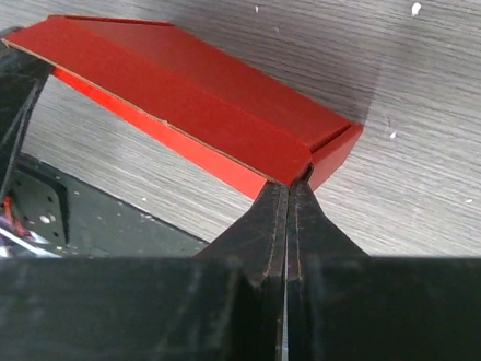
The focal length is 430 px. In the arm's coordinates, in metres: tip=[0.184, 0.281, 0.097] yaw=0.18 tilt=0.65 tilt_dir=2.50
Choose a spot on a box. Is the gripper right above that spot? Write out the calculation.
Box: at (196, 99)
Where the gripper would land: (334, 144)
Gap right in the image ≈ -0.039 m
Gap up in the image ≈ 0.026 m
Image right, in the arm's axes = (cos(yaw), sin(yaw)) = (cos(0.18), sin(0.18)) = (0.984, 0.179)
Image up, in the arm's axes = (-sin(yaw), cos(yaw)) = (-0.179, 0.984)
Move = gap right · image right + gap up · image up = -0.039 · (0.984, 0.179) + 0.026 · (-0.179, 0.984) = (-0.043, 0.019) m
Goal = tip + move = (0.184, 0.281) + (-0.043, 0.019) = (0.141, 0.300) m
Distance to move = √((-0.043)² + 0.019²) = 0.047 m
Lined up (within 0.02 m)? 0.047 ≥ 0.02, so no
